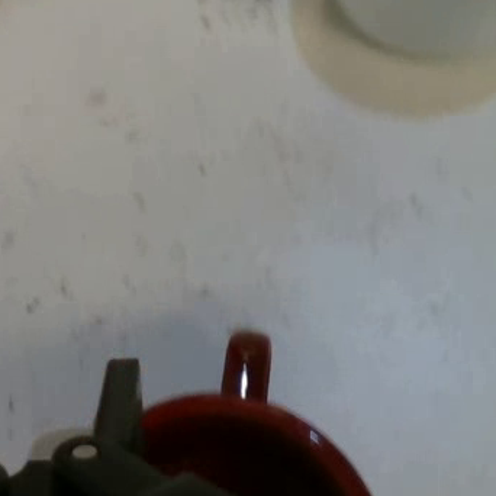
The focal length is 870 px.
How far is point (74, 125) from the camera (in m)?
0.396
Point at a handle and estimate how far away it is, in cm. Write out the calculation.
Pixel: (247, 370)
Edges: (225, 361), (269, 368)
Apparent size = √((269 - 225)² + (368 - 361)²) = 45 px
Real size ≈ 1.8 cm
Depth = focal length × real size / apparent size = 870 × 1.8 / 45 = 34.8 cm
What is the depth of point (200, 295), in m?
0.362
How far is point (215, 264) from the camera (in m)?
0.365
